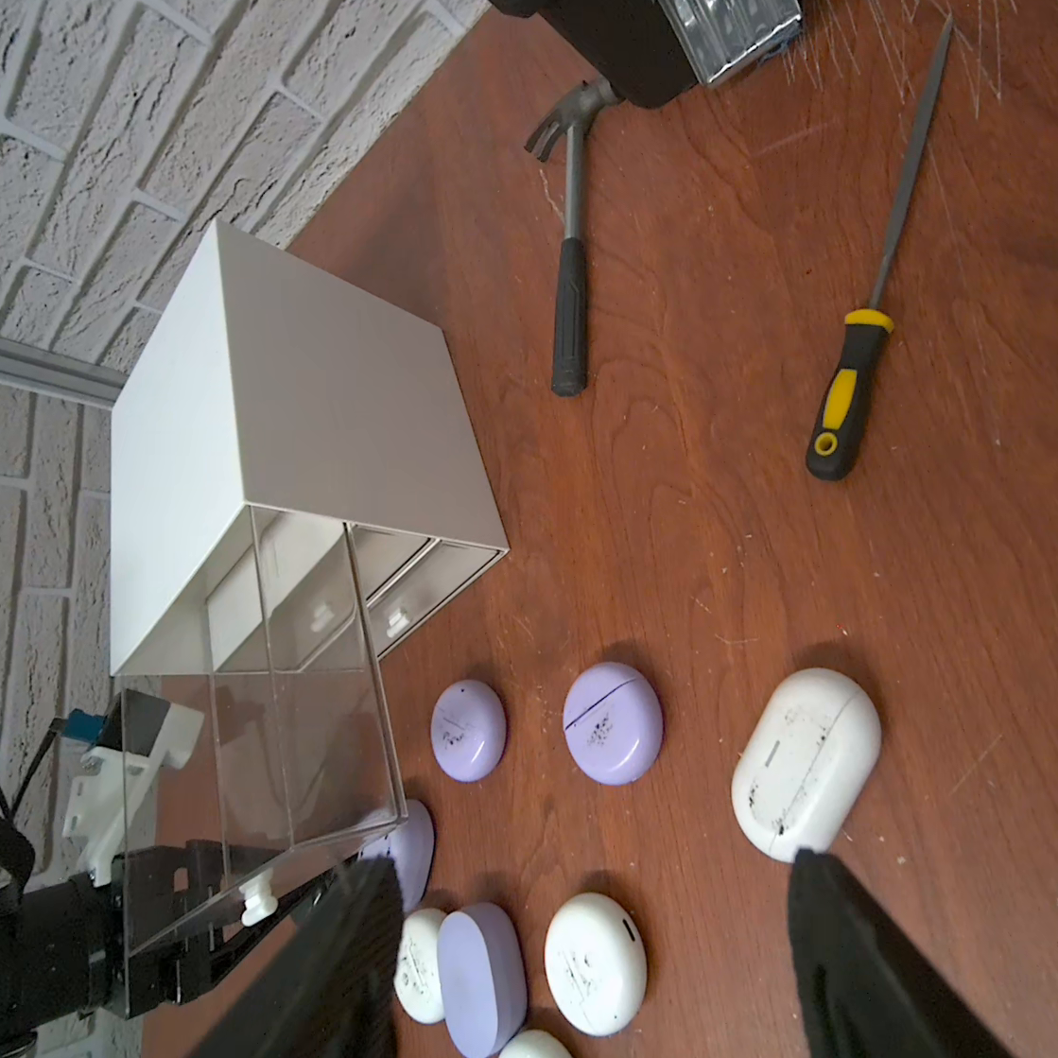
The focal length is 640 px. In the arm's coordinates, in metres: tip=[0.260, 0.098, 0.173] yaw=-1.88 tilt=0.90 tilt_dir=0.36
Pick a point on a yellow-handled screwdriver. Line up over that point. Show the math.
Yellow-handled screwdriver: at (833, 446)
Going straight down, the gripper lands at: (891, 768)
Error right in the picture ≈ -0.008 m
Error up in the picture ≈ 0.109 m
Picture right, in the arm's axes = (cos(yaw), sin(yaw)) = (cos(-1.88), sin(-1.88)) = (-0.304, -0.953)
Picture up, in the arm's axes = (-sin(yaw), cos(yaw)) = (0.953, -0.304)
Move = error right × picture right + error up × picture up = -0.008 × (-0.304, -0.953) + 0.109 × (0.953, -0.304) = (0.106, -0.026) m
New position = tip + move = (0.260, 0.098) + (0.106, -0.026) = (0.366, 0.072) m
Length of the move = √(0.106² + (-0.026)²) = 0.109 m
Already lined up (within 0.02 m)? 0.109 ≥ 0.02, so no
